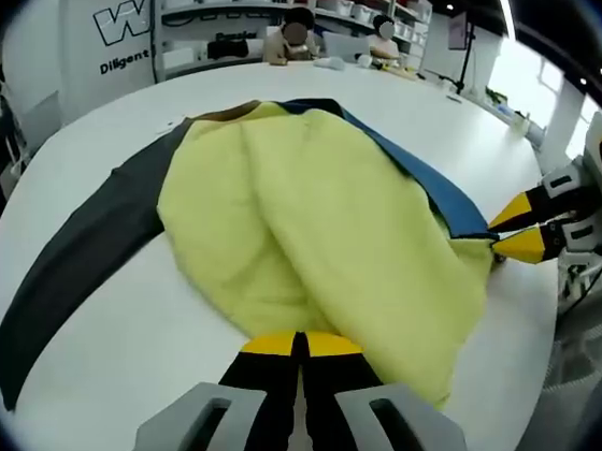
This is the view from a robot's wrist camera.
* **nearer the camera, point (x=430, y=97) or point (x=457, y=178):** point (x=457, y=178)
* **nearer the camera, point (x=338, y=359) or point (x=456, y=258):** point (x=338, y=359)
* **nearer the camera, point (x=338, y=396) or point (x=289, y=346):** point (x=338, y=396)
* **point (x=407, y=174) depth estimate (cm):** 21.6
